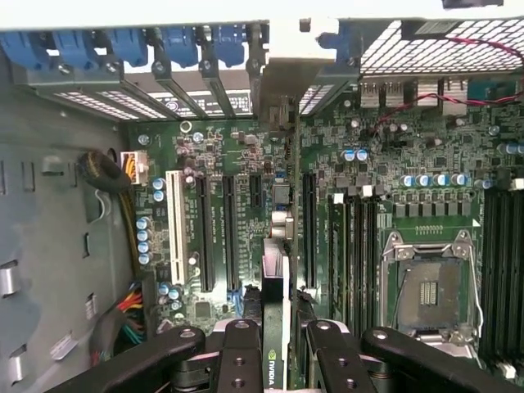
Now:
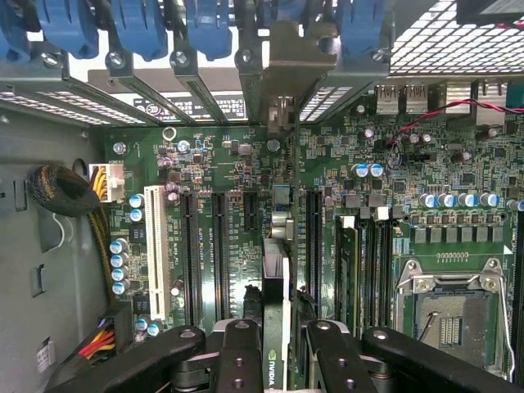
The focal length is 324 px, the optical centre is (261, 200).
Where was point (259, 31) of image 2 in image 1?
[264, 45]
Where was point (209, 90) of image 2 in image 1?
[224, 89]
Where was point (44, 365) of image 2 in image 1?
[91, 314]
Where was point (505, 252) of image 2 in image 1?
[474, 225]
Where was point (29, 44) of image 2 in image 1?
[98, 57]
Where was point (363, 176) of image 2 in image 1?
[351, 160]
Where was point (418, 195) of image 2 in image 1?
[398, 176]
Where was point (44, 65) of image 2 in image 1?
[107, 71]
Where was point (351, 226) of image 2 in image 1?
[341, 202]
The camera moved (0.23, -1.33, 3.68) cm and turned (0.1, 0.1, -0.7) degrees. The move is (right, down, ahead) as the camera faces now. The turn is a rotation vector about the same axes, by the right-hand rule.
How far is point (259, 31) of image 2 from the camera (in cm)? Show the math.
Same point in image 1: (264, 45)
Lens distortion: small
Without the rotation = (264, 45) rotated by (-0.1, -0.1, 0.7) degrees = (265, 46)
Parallax in y = 46 - 31 = 15 px
Pixels from centre = 46 - 200 = -154 px
Depth = (focal length * move down - pixels from centre * move ahead) / parallax = (324 * (-1.33) - (-154) * 3.68) / 15 = (-430.92 - (-566.72)) / 15 = 135.8 / 15 = 9.1 cm
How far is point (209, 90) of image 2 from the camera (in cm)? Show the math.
Same point in image 1: (224, 89)
Lens distortion: small
Without the rotation = (224, 89) rotated by (-0.1, -0.1, 0.7) degrees = (225, 89)
Parallax in x = 225 - 209 = 16 px
Pixels from centre = 225 - 261 = -36 px
Depth = (focal length * move right - pixels from centre * move ahead) / parallax = (324 * 0.23 - (-36) * 3.68) / 16 = (74.52 - (-132.48)) / 16 = 207 / 16 = 12.9 cm
